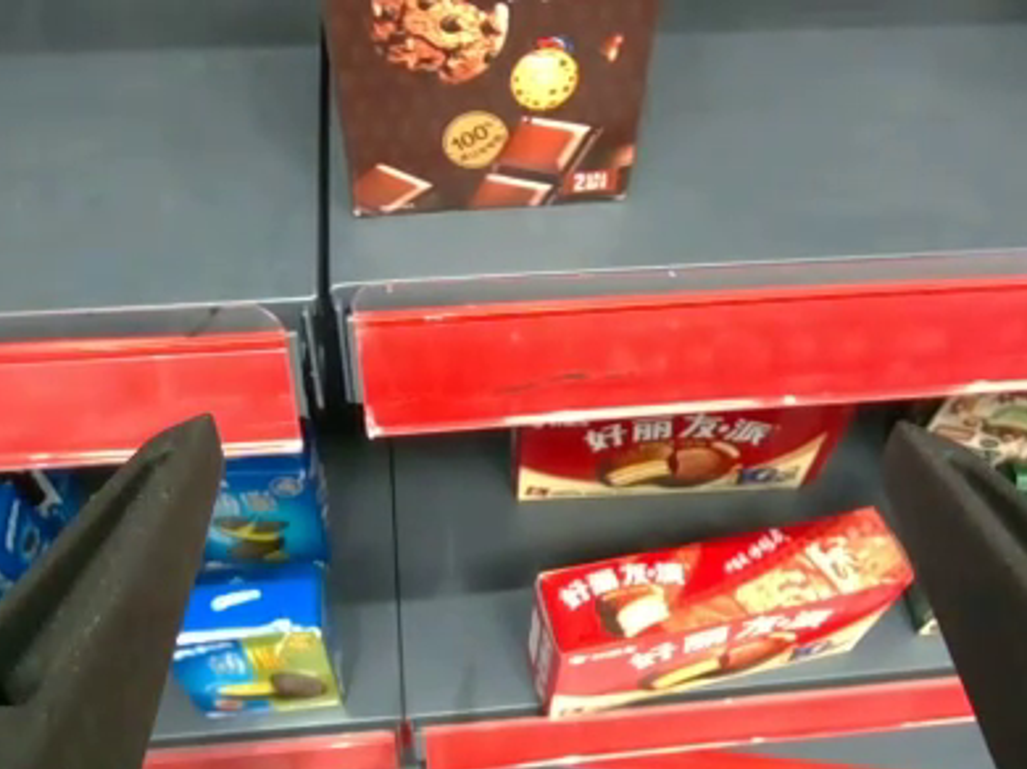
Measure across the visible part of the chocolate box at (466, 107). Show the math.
Physical size: about 10.2 cm
Endpoints: (341, 107), (641, 107)
Apparent size = 641 - 341 = 300 px
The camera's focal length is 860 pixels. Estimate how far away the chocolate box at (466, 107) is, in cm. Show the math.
Depth = focal length * physical size / apparent size = 860 * 10.2 / 300 = 29.2 cm
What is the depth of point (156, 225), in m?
0.30
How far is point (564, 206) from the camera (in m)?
0.32
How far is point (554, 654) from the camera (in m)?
0.57
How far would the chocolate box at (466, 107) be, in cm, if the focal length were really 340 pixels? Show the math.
Depth = focal length * physical size / apparent size = 340 * 10.2 / 300 = 11.6 cm
